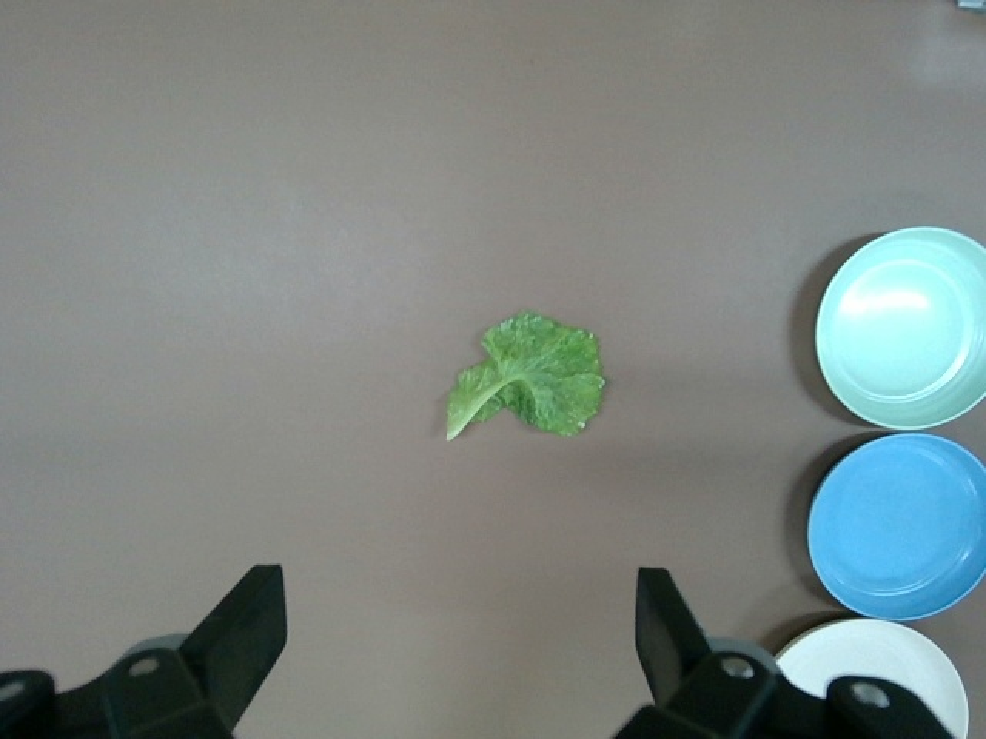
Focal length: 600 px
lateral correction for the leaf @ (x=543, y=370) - Right
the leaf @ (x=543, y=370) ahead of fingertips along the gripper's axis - 43.4 cm
